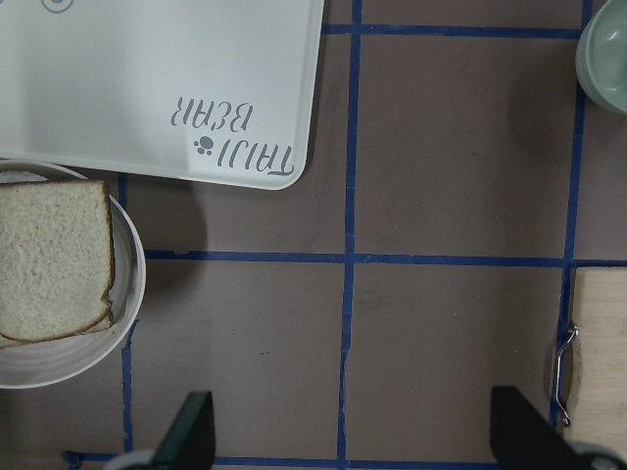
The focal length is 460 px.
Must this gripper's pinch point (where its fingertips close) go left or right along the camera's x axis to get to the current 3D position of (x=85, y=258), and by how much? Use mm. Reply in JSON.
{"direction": "left", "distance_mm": 212}

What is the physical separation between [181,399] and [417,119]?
0.40m

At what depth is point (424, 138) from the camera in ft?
1.58

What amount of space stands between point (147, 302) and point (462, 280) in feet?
1.14

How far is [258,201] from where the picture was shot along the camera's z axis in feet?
1.60

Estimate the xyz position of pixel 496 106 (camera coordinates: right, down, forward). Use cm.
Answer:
(18.9, -13.5, 47.6)

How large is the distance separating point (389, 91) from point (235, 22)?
17.3cm

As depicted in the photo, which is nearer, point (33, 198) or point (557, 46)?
point (33, 198)

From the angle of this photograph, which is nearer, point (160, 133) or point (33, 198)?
point (33, 198)

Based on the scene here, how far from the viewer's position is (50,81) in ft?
1.56

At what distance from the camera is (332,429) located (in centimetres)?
51.8

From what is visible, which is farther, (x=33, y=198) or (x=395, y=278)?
(x=395, y=278)

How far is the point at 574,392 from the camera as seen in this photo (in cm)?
50.0

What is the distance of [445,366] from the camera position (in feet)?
1.67

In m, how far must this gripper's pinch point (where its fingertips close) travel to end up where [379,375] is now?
0.37

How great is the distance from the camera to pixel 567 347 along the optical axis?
501 millimetres

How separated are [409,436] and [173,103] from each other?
1.471 feet

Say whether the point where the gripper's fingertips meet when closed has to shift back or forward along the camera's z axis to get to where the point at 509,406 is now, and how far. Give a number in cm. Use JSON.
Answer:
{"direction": "back", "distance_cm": 3.0}

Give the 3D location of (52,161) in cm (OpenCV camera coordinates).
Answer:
(-27.8, -7.8, 48.1)

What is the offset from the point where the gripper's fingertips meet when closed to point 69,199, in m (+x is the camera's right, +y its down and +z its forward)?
(-0.223, -0.088, 0.230)

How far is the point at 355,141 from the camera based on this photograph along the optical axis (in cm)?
48.2

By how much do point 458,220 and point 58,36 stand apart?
1.516 feet

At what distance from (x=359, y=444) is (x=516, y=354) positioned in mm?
204

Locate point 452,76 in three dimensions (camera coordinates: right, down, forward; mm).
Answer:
(142, -164, 473)

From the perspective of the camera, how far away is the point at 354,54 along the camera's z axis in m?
0.47
